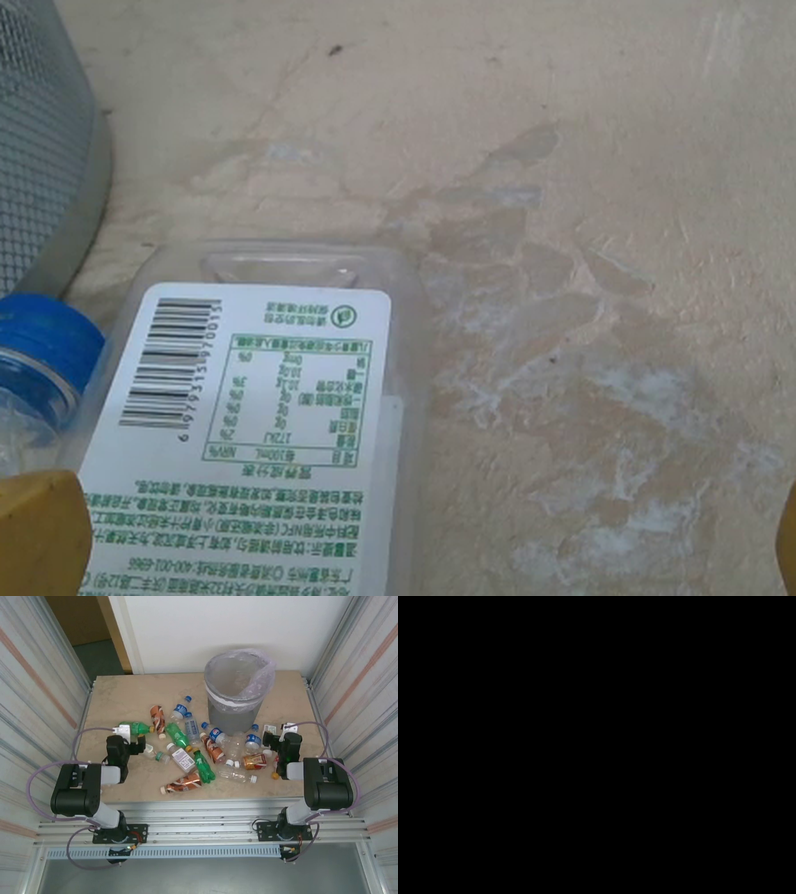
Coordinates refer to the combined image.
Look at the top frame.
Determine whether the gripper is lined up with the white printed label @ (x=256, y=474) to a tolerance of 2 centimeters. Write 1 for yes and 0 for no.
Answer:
0
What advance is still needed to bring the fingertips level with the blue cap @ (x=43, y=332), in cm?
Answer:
approximately 6.5 centimeters
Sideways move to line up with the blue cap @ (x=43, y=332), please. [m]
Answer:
left: 0.090 meters
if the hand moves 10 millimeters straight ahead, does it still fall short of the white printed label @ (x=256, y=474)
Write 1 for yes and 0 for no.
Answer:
1
